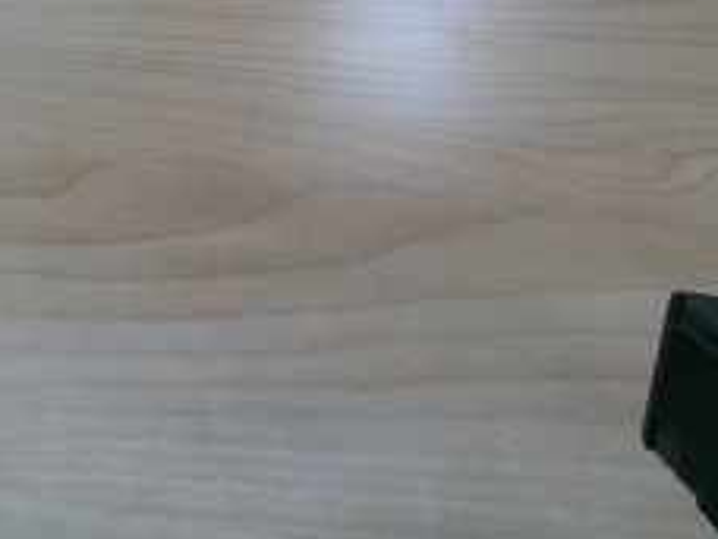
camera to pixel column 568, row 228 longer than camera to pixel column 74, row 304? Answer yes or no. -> yes
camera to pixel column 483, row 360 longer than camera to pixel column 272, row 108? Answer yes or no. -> no
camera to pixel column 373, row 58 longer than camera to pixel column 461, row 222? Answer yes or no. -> yes
